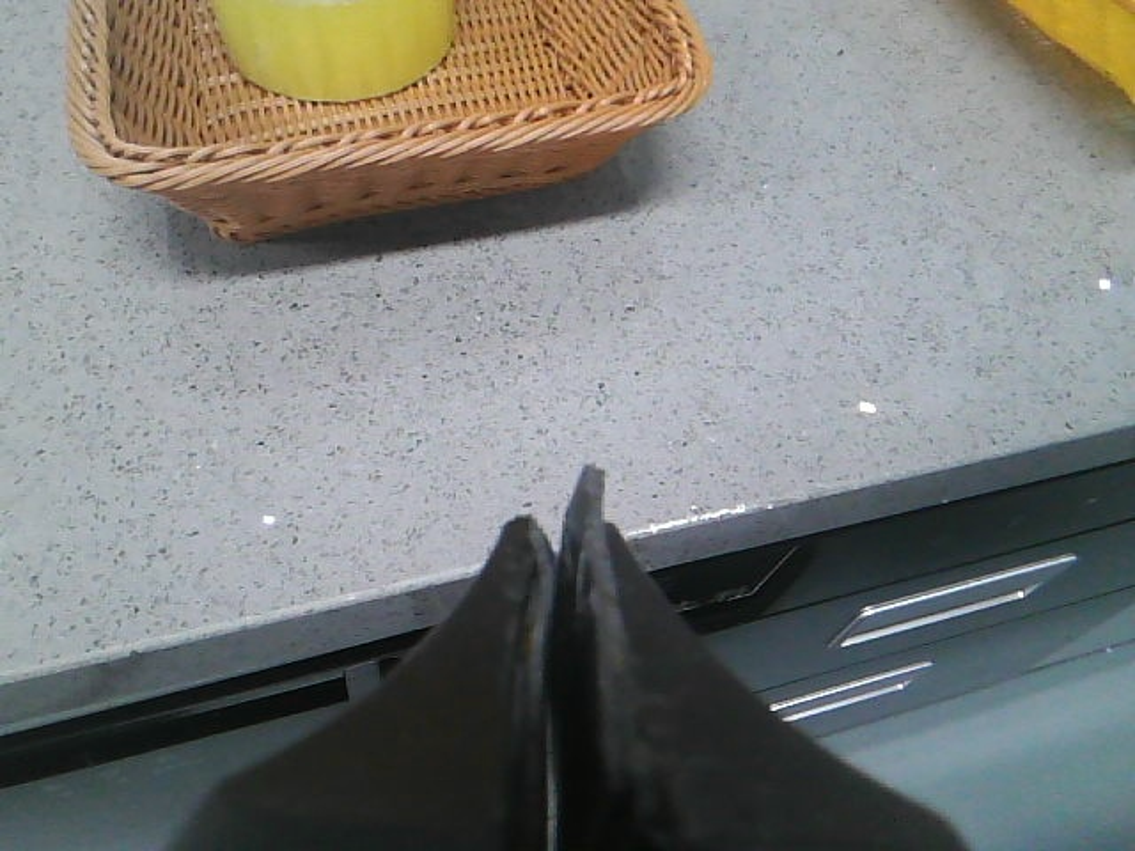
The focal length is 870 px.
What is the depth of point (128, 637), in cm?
27.7
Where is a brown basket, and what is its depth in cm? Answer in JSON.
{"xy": [545, 84], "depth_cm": 42.3}
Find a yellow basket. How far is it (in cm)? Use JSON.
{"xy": [1089, 36], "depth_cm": 42.3}
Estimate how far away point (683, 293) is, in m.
0.371
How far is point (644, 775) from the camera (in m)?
0.063
